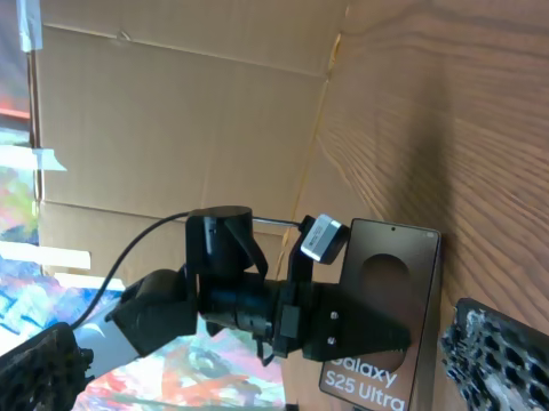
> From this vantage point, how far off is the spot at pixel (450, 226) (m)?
about 0.318m
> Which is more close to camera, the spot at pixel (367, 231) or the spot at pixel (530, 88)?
the spot at pixel (530, 88)
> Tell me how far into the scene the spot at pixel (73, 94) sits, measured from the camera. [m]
about 0.748m
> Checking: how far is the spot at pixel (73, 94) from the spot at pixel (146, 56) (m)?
about 0.178m
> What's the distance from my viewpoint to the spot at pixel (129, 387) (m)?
about 1.111m
